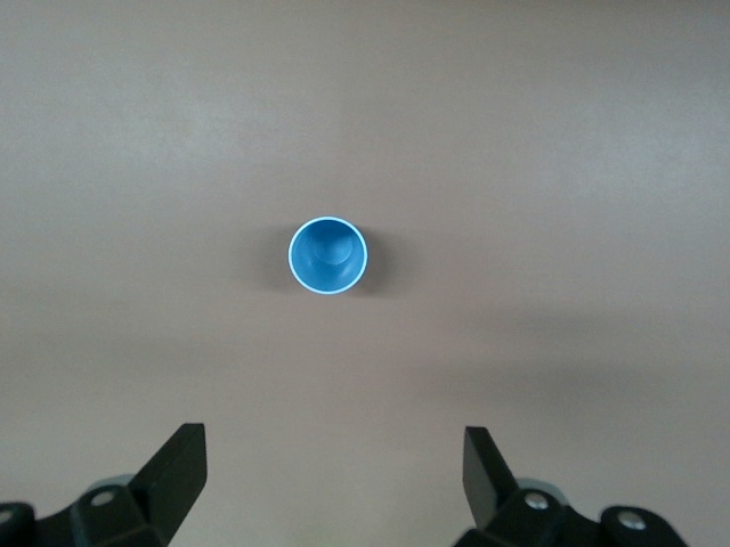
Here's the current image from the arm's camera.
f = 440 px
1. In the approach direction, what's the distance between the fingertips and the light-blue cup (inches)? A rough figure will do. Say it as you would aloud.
Fifteen inches.
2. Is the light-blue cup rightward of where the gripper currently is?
No.
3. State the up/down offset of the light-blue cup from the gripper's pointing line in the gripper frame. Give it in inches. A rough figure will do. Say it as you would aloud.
Up by two inches.
